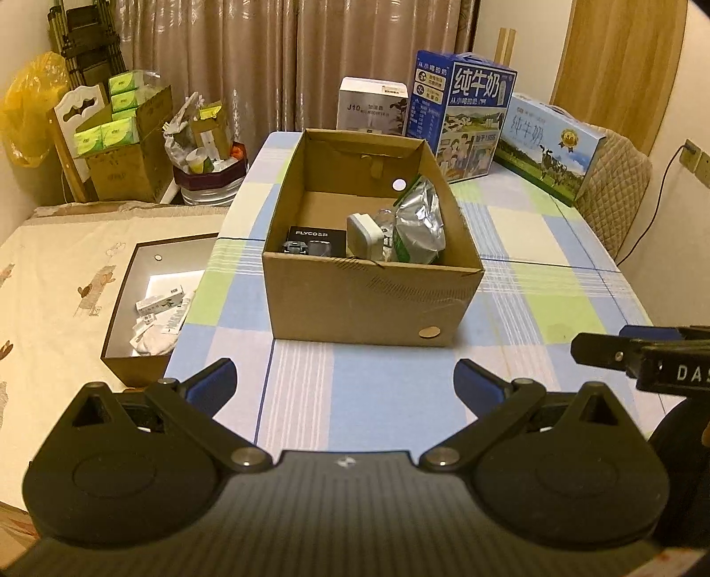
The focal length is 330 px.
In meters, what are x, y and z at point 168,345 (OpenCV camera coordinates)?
(-0.365, 0.133, 0.604)

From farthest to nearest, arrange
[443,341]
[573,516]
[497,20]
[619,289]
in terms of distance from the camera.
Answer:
1. [497,20]
2. [619,289]
3. [443,341]
4. [573,516]

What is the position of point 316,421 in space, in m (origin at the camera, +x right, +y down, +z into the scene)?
(-0.030, 0.143, 0.315)

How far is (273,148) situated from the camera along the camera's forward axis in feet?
2.435

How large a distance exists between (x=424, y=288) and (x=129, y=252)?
917mm

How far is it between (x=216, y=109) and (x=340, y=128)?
0.709 meters

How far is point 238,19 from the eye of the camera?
45.82 inches

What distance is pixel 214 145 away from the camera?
1.075 meters

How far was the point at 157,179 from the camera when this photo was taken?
108.9cm

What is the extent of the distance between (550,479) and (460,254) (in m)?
0.333

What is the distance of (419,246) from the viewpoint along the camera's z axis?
1.267 feet

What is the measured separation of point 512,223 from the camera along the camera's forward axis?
60.6cm

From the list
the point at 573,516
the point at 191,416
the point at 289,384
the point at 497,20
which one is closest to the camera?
the point at 573,516

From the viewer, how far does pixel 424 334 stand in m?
0.373

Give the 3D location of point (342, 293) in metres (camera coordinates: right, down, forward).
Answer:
(-0.004, 0.012, 0.320)

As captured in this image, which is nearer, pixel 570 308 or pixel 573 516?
pixel 573 516

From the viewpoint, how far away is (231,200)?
1201 millimetres

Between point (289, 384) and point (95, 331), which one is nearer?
point (289, 384)

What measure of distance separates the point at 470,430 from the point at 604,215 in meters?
1.201

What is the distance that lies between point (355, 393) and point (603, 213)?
1.071 m

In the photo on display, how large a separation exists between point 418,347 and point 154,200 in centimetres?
113.7

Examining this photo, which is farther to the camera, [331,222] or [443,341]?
[331,222]

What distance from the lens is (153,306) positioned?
682 mm
